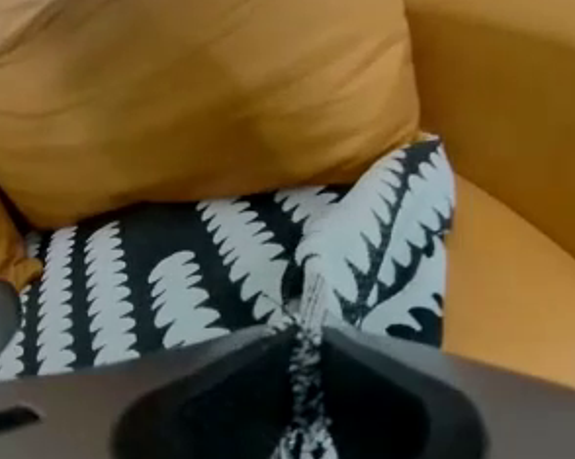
Estimate how far point x=220, y=69 lies from point x=280, y=14 in the physical scene. Answer: 5.4 cm.
Estimate the real-world distance between point x=530, y=114 and point x=368, y=96. Answer: 11.9 cm.
What is the distance between point x=272, y=206 and point x=345, y=12, measured point to point? Answer: 16.9 cm.
which one is more distant point x=368, y=96 or point x=272, y=206 Answer: Point x=272, y=206.
camera to point x=530, y=114 distance pls Answer: 15.5 cm.
Let me know the depth of point x=345, y=12. Answer: 15.5 cm.
